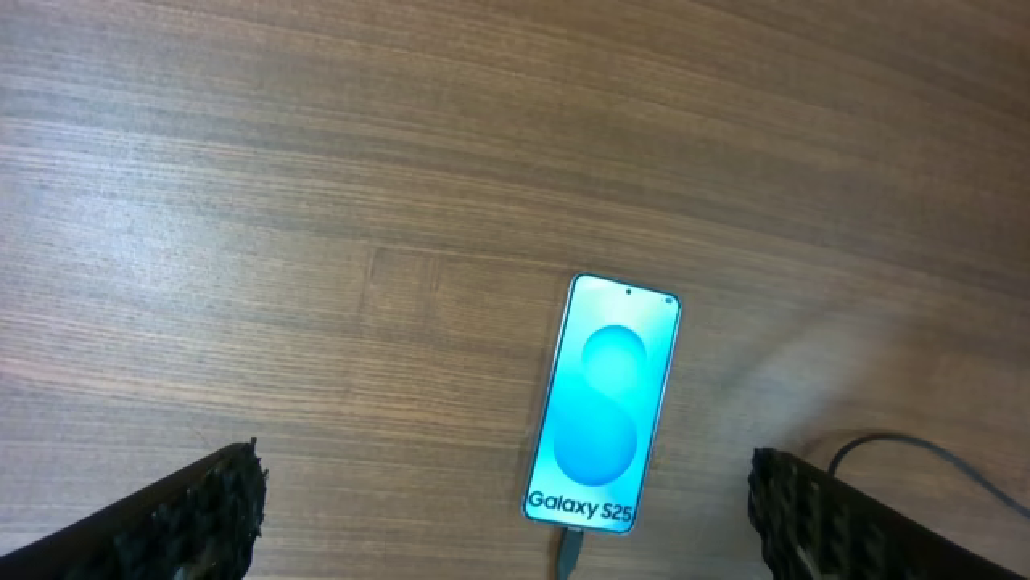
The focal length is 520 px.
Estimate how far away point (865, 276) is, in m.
0.355
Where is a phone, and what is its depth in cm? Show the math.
Location: (620, 324)
Opposite edges: (576, 527), (629, 283)
Size in the image = √((629 − 576)² + (527 − 283)²) = 250 px
True size ≈ 14.6 cm
Depth = focal length × true size / size in the image = 520 × 14.6 / 250 = 30.4 cm
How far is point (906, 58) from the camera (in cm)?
36.5
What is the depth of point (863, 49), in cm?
35.8
